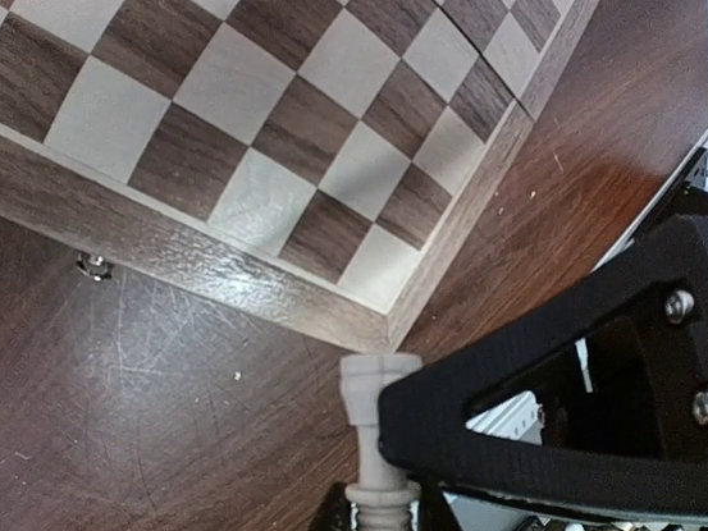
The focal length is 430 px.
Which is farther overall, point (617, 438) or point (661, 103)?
point (661, 103)

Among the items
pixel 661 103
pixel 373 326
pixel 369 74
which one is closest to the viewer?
pixel 369 74

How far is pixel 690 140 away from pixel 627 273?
47.5cm

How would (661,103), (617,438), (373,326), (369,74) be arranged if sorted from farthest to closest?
1. (661,103)
2. (373,326)
3. (369,74)
4. (617,438)

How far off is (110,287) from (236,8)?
11.3 centimetres

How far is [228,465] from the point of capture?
8.54 inches

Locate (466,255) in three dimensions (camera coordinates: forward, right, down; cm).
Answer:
(24.8, 6.6, -0.6)

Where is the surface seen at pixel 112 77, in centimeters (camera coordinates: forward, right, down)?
(10.8, -7.3, -5.6)

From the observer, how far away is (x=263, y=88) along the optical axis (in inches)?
5.22

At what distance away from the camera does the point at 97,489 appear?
0.179 m

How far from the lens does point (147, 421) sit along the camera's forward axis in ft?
0.598

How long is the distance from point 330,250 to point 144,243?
0.072 metres

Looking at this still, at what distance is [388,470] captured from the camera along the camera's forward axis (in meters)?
0.078

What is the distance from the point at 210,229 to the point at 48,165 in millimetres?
60

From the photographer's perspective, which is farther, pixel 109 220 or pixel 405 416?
pixel 109 220

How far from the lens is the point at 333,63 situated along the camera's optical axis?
141 mm

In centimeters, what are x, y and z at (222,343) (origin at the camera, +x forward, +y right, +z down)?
(18.9, -6.0, 3.5)

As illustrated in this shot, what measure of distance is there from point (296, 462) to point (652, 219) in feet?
1.327

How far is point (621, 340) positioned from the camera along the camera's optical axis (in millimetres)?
106

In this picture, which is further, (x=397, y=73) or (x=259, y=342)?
(x=259, y=342)

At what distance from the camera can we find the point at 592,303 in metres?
0.074

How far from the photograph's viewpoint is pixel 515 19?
0.554 ft
